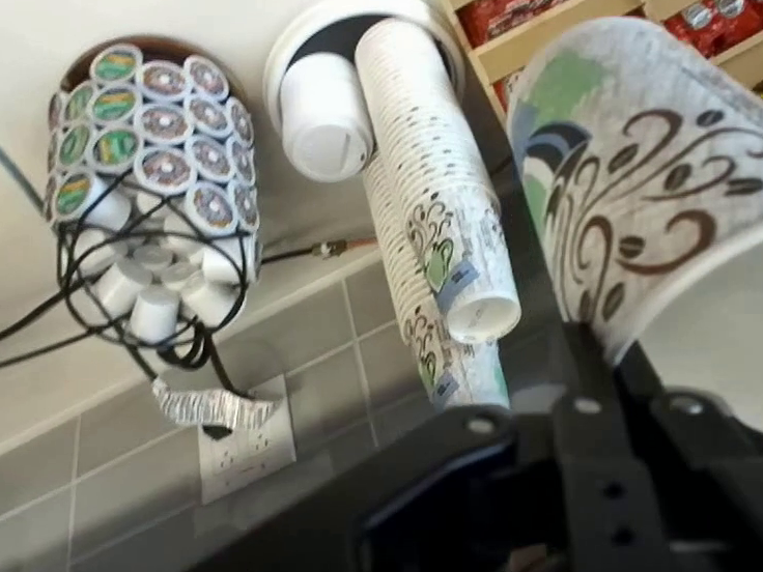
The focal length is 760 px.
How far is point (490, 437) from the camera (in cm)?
11.7
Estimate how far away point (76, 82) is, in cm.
72.3
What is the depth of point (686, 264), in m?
0.137
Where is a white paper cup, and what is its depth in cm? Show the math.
Location: (323, 109)
Endpoints: (315, 53), (334, 181)
Size in the image = sqrt((334 - 315)^2 + (181 - 53)^2) = 129 px
Physical size ≈ 13.1 cm
Distance = focal length * physical size / size in the image = 760 * 13.1 / 129 = 77.2 cm
